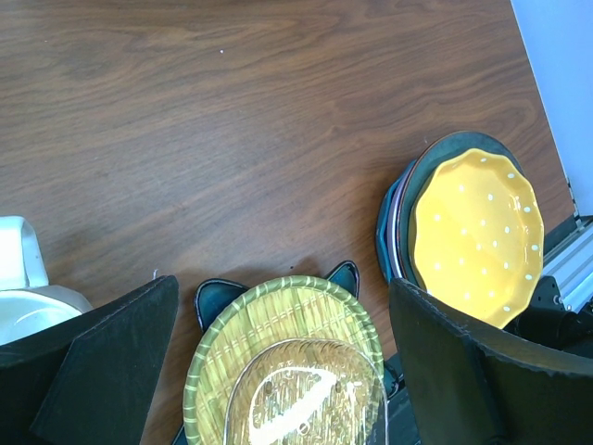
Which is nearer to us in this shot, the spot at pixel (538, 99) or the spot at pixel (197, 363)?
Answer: the spot at pixel (197, 363)
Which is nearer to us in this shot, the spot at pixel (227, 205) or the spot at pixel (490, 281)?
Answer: the spot at pixel (227, 205)
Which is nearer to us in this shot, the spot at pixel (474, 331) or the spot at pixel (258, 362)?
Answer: the spot at pixel (474, 331)
